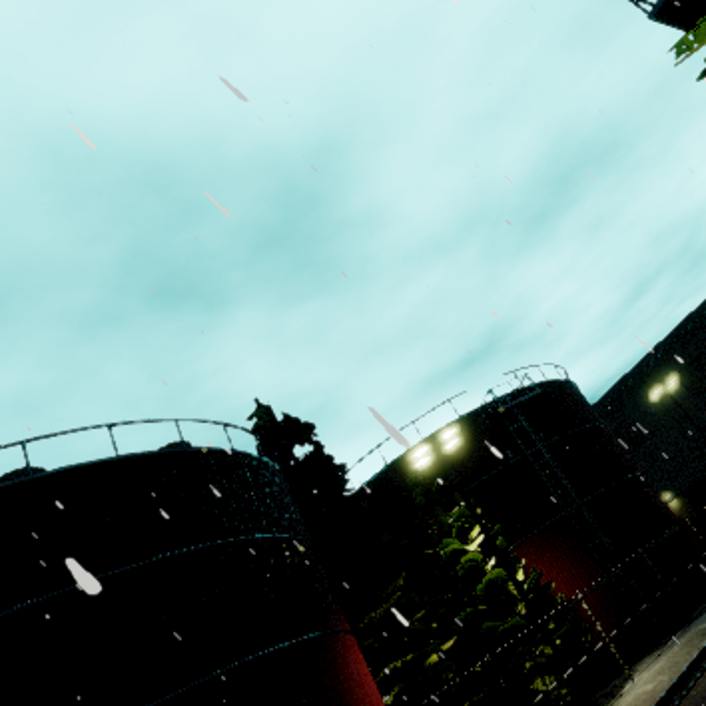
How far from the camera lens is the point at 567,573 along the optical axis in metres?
28.0

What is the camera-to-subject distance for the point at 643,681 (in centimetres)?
2114

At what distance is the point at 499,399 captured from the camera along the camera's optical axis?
31.8 meters

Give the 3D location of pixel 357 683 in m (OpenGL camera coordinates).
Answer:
(0.49, -9.43, -20.89)

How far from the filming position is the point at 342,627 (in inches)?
880

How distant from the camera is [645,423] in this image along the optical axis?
57.7m

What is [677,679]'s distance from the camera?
16.4 metres

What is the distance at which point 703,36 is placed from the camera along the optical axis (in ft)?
9.35

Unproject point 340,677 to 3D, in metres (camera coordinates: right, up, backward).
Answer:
(-0.04, -8.88, -20.11)

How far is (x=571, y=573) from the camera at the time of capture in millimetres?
28030

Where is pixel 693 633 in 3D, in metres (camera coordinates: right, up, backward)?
(12.21, -9.72, -22.75)

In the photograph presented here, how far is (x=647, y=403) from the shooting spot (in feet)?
188
